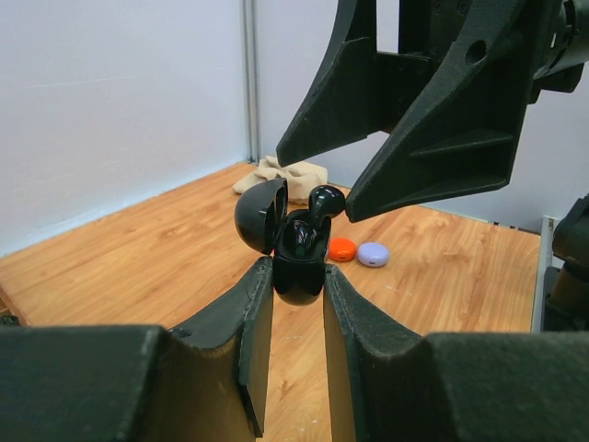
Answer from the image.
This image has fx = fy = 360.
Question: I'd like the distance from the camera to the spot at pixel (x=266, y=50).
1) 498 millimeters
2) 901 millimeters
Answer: 2

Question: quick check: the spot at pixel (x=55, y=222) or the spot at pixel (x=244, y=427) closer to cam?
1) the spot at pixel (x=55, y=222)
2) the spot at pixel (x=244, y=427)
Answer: 2

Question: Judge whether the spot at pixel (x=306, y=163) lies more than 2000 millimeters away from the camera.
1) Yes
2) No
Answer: 2

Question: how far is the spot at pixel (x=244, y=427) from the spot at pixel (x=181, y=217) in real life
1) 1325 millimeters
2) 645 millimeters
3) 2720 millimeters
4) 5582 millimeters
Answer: 2

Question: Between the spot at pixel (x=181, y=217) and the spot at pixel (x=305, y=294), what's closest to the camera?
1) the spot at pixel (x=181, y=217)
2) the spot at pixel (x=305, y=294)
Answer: 2

